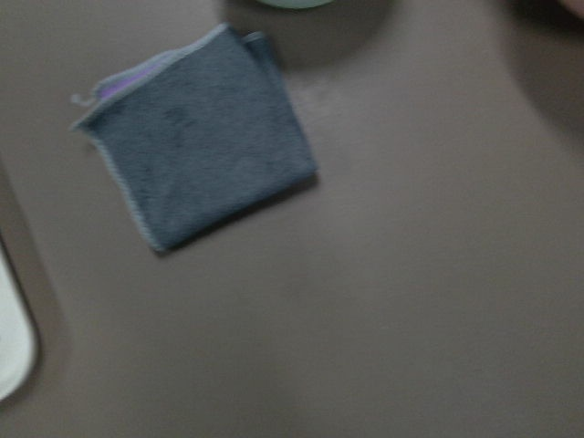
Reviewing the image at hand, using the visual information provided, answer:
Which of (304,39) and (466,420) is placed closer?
(466,420)

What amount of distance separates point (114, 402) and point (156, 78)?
21.9cm

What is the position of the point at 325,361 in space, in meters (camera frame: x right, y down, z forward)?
(0.021, 0.092, 0.271)

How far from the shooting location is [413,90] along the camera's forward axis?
28.9 cm

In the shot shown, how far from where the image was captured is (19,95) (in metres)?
0.311

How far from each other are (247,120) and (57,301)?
17.8cm

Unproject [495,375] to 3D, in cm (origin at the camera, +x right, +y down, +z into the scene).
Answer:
(12.5, 9.8, 26.2)

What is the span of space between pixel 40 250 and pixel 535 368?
1.097ft

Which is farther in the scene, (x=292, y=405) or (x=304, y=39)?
(x=304, y=39)

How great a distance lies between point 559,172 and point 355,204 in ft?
0.440

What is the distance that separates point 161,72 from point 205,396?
0.220 m

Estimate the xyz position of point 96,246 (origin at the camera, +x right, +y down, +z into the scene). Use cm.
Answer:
(-13.6, 2.0, 29.1)

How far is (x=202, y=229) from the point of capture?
0.286 meters

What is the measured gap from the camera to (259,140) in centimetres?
28.5

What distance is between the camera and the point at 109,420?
0.898ft

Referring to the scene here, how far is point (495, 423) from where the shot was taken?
0.258 meters

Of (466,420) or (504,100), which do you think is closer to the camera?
(466,420)

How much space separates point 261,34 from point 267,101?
5.2 cm

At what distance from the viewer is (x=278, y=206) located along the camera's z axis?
0.936ft

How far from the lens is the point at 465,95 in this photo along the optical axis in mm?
285

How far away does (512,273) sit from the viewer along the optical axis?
269mm
